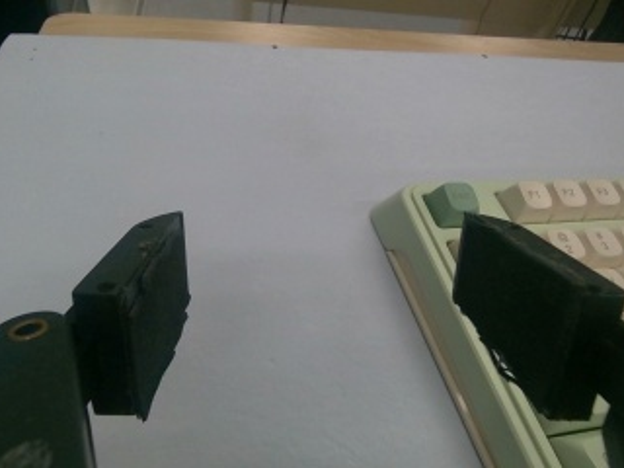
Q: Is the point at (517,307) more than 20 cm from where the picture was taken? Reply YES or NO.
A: NO
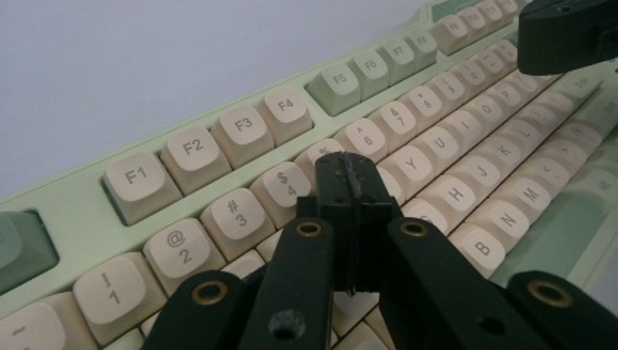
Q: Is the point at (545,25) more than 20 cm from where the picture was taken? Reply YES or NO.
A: NO
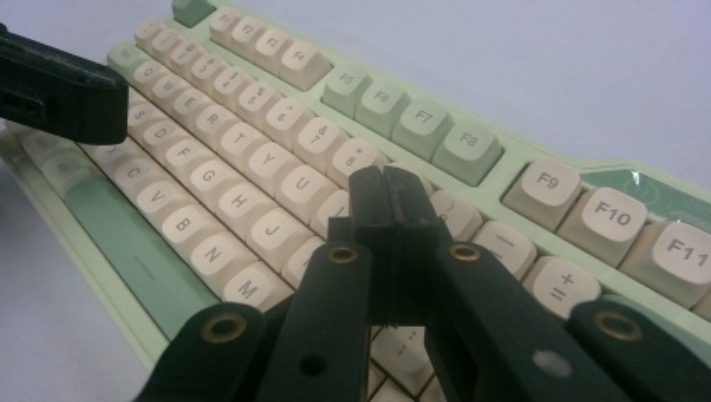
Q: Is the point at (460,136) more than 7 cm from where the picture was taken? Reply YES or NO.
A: YES
